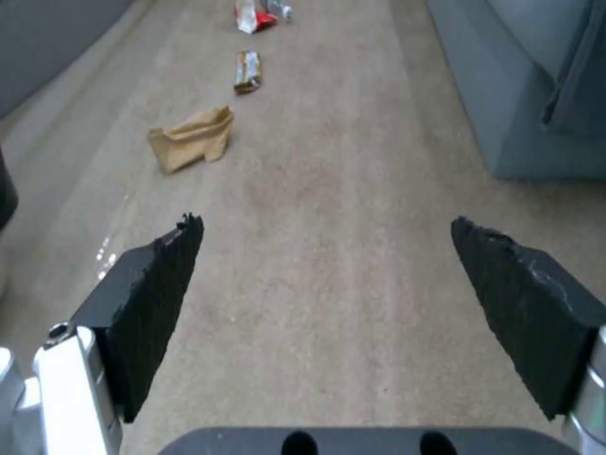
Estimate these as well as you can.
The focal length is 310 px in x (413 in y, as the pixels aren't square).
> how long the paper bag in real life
About 168 mm
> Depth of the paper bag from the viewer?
About 679 mm
